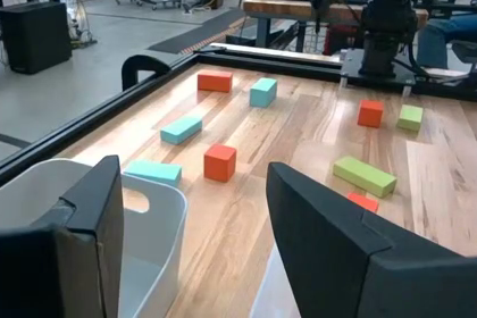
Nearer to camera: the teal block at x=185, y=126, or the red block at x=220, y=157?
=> the red block
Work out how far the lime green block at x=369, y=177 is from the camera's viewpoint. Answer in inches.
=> 15.8 inches
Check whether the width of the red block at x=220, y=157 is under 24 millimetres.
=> no
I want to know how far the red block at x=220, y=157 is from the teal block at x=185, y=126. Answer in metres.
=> 0.110 metres
